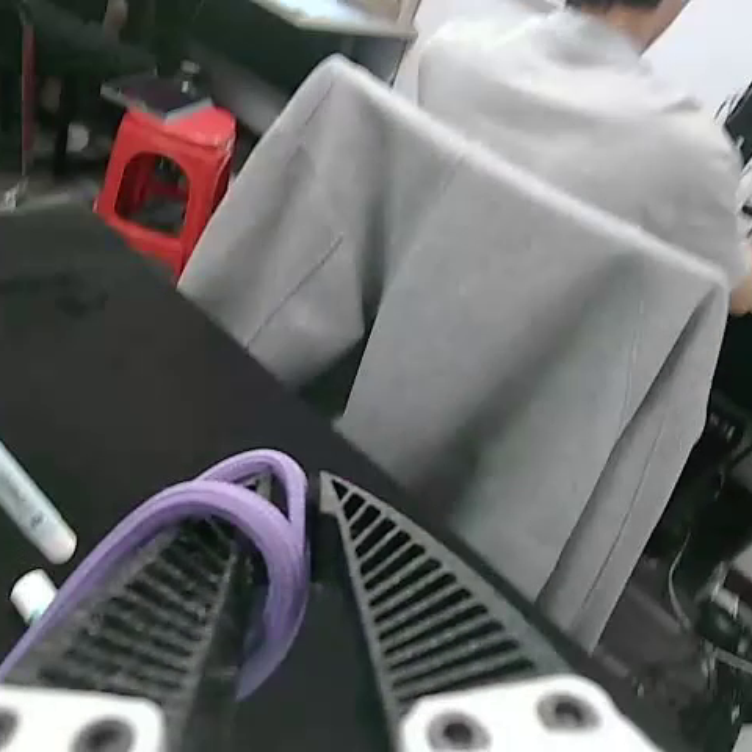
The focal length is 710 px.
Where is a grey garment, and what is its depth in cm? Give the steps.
Pixel: (541, 340)
Edge pixels: (217, 214), (677, 473)
Span in the image = √((677 - 217)² + (473 - 214)²) = 528 px
Physical span ≈ 48.9 cm
Distance = focal length × physical span / span in the image = 710 × 48.9 / 528 = 65.8 cm
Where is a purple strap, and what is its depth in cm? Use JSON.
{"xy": [215, 494], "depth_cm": 11.3}
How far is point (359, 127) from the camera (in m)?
0.64
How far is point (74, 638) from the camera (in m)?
0.09
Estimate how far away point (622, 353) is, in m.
0.58
